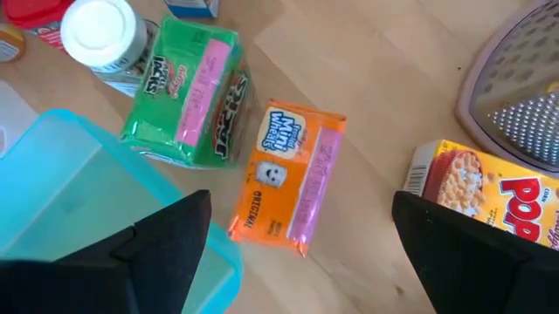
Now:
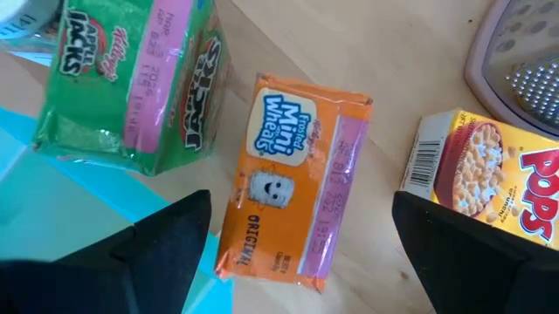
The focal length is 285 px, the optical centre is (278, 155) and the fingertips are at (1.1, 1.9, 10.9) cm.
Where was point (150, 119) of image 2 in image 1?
[194, 124]
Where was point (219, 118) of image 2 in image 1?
[243, 138]
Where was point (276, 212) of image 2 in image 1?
[273, 190]
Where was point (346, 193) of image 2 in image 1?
[324, 181]
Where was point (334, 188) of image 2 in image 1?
[315, 177]
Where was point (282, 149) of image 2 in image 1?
[280, 147]
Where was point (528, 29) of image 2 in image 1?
[503, 75]
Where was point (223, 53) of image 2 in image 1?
[248, 87]
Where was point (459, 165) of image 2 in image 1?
[442, 185]
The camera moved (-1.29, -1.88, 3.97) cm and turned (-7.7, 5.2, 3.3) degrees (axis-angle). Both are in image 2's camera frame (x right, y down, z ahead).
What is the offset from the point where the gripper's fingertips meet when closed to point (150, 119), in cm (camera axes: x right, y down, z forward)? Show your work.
In image 1: (194, 124)
Lens distortion: small
Corrected for the turn = (194, 124) rotated by (7.7, -5.2, -3.3) degrees = (160, 89)
Parallax in y = 89 - 119 = -30 px
Pixels from centre = 89 - 155 = -66 px
Depth = (focal length × move down - pixels from centre × move ahead) / parallax = (285 × (-1.88) - (-66) × 3.97) / (-30) = (-535.8 - (-262.02)) / (-30) = -273.78 / (-30) = 9.1 cm
Right of the camera = (x - centre x) × depth / focal length = (150 - 278) × 9.1 / 285 = -4.1 cm
Down from the camera = (y - centre y) × depth / focal length = (119 - 155) × 9.1 / 285 = -1.1 cm
From the fingertips = (right, down, depth) - fingertips = (-4.1, -1.1, 9.1) - (1.1, 1.9, 10.9) = (-5.2, -3.0, -1.8) cm
Between the fingers? no
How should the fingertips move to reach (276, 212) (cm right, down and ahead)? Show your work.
In image 1: (273, 190)
Lens distortion: small
Corrected for the turn = (273, 190) rotated by (7.7, -5.2, -3.3) degrees = (248, 153)
Parallax in y = 153 - 212 = -59 px
Pixels from centre = 153 - 155 = -2 px
Depth = (focal length × move down - pixels from centre × move ahead) / parallax = (285 × (-1.88) - (-2) × 3.97) / (-59) = (-535.8 - (-7.94)) / (-59) = -527.86 / (-59) = 8.9 cm
Right of the camera = (x - centre x) × depth / focal length = (276 - 278) × 8.9 / 285 = -0.1 cm
Down from the camera = (y - centre y) × depth / focal length = (212 - 155) × 8.9 / 285 = 1.8 cm
From the fingertips = (right, down, depth) - fingertips = (-0.1, 1.8, 8.9) - (1.1, 1.9, 10.9) = (-1.2, -0.1, -2.0) cm
Between the fingers? yes
